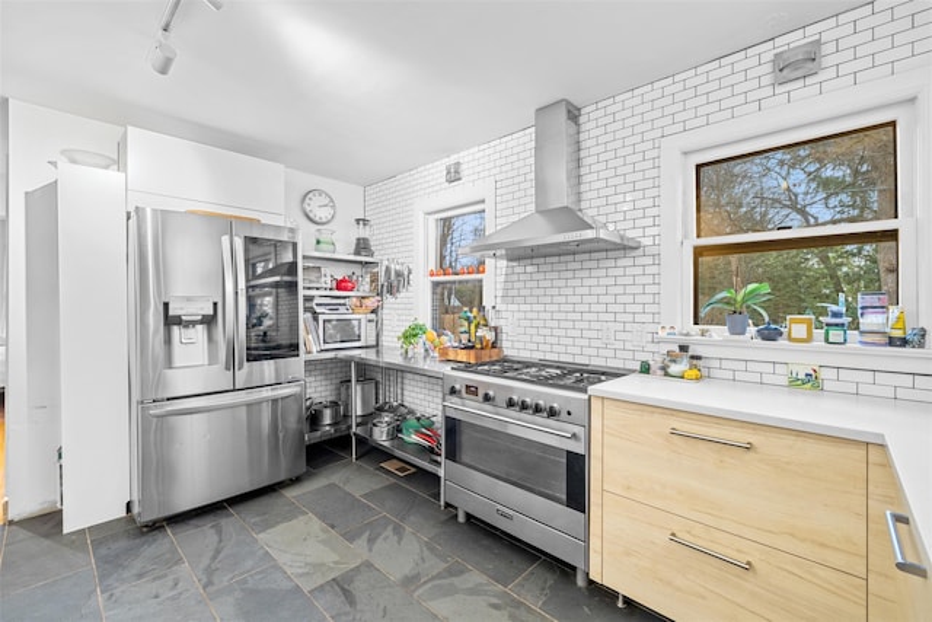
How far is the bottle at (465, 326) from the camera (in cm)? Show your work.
Opposite edges: (465, 307), (465, 345)
Physical size ≈ 29.4 cm
Apparent size = 345 - 307 = 38 px
Focal length ≈ 410 px
Depth = focal length · physical size / apparent size = 410 · 29.4 / 38 = 317.2 cm
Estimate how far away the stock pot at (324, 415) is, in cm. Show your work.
Opposite edges: (307, 413), (342, 413)
Physical size ≈ 32.7 cm
Apparent size = 342 - 307 = 35 px
Depth = focal length · physical size / apparent size = 410 · 32.7 / 35 = 383.1 cm
